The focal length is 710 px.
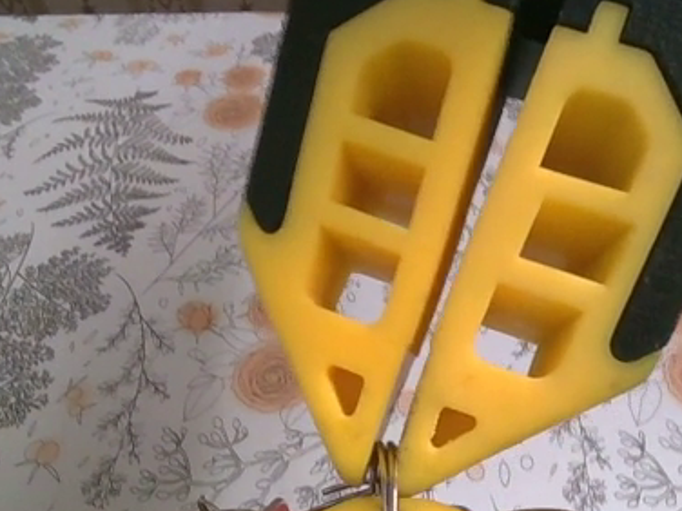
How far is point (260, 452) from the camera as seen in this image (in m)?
0.308

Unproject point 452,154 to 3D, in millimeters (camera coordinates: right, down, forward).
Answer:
(13, -12, 85)

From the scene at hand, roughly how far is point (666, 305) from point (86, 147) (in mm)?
440

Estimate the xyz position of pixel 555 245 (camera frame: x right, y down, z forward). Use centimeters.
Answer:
(2.8, -0.1, 9.1)

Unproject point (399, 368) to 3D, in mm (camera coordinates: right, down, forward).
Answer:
(8, 14, 89)

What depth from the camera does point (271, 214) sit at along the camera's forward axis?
0.091 m

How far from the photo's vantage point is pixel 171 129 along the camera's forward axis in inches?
18.61

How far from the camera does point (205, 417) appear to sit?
1.055 feet

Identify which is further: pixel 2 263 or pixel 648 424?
pixel 2 263

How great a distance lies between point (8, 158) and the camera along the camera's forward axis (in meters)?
0.461

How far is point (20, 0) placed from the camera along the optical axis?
2.109 feet

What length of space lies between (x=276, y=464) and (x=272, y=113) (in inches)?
9.45

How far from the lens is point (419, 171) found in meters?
0.088

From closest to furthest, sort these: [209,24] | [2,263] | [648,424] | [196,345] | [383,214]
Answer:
[383,214], [648,424], [196,345], [2,263], [209,24]

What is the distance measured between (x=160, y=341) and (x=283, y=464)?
94 millimetres

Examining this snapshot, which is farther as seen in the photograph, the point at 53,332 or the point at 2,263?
the point at 2,263

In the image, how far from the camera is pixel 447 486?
291mm

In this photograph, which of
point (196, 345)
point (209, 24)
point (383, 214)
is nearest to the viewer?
point (383, 214)

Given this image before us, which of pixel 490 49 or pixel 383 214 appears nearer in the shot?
pixel 490 49

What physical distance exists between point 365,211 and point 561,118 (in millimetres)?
32

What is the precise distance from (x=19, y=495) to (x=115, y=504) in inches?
1.66

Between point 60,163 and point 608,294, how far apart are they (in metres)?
0.430

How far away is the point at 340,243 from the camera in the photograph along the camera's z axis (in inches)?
3.68
